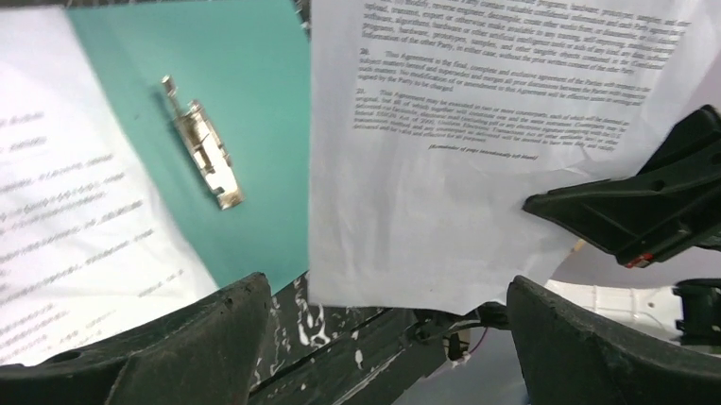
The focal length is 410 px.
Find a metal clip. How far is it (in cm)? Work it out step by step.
Pixel: (193, 123)
Edge pixels: (168, 75), (236, 205)
Apparent size = sqrt((236 - 168)^2 + (205 - 75)^2) = 147 px
True size: about 13.6 cm
Depth = focal length * true size / apparent size = 410 * 13.6 / 147 = 37.9 cm
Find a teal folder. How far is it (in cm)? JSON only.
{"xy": [229, 44], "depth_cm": 44.1}
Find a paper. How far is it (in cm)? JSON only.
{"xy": [101, 268], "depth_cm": 32.5}
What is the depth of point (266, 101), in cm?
47.0
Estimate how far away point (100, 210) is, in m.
0.330
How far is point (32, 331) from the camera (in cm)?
29.0
